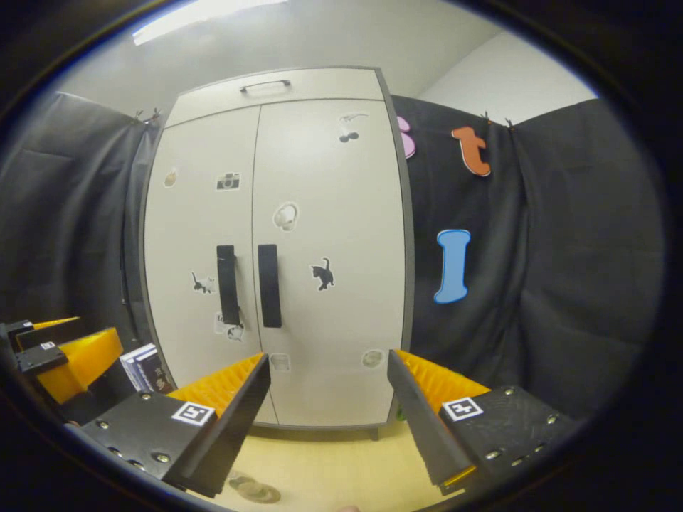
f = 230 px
<question>Find the depth of the spot at pixel (227, 173). Use mm. Return JSON.</question>
<answer>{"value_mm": 342}</answer>
<question>Give the 3D distance separating the spot at pixel (360, 209) and the spot at pixel (290, 106). Use mm. Return JSON.</question>
<answer>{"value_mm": 277}</answer>
<question>distance from camera to the spot at pixel (144, 210) (mm)? Return JSON.</question>
<answer>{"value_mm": 310}</answer>
<question>What's the 3D distance the spot at pixel (221, 289) to the spot at pixel (245, 116) (mm)? Return JSON.</question>
<answer>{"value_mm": 374}</answer>
<question>How far is the spot at pixel (315, 318) located from the spot at pixel (144, 210) (mm)? Return JSON.</question>
<answer>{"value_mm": 411}</answer>
